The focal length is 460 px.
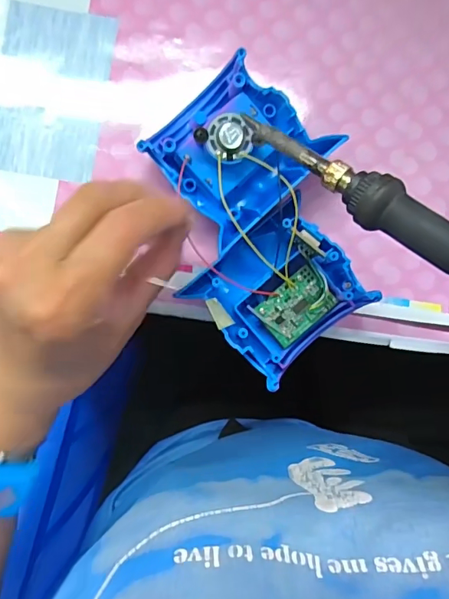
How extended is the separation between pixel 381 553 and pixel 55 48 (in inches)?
13.57

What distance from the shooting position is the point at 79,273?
0.611 ft

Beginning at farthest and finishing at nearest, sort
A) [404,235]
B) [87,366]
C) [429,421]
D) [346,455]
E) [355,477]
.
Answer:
[429,421]
[346,455]
[355,477]
[87,366]
[404,235]

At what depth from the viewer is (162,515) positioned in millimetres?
241

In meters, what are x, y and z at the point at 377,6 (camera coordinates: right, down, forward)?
(0.098, -0.187, 0.294)

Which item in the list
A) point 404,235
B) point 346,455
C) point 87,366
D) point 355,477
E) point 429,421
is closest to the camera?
point 404,235

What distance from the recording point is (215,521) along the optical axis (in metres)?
0.23

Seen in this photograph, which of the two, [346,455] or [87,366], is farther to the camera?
[346,455]

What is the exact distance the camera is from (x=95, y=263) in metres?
0.19

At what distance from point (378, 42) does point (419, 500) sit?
0.914 feet

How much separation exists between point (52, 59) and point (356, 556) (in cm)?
33.5

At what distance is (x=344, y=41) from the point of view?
0.29 meters

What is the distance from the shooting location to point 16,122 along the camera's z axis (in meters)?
0.29

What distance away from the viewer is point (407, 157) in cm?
29.5

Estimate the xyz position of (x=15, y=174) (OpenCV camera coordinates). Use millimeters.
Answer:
(-131, -79, 289)

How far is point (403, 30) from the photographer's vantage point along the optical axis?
295 mm

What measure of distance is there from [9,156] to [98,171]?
5.6cm

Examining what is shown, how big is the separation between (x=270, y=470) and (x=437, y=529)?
9.5 cm

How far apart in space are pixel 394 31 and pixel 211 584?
1.088ft

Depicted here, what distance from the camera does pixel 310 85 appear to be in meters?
0.30

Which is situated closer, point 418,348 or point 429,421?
point 418,348

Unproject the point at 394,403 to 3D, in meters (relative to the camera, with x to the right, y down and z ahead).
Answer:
(0.154, 0.094, 0.418)

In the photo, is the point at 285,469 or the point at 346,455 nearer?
the point at 285,469
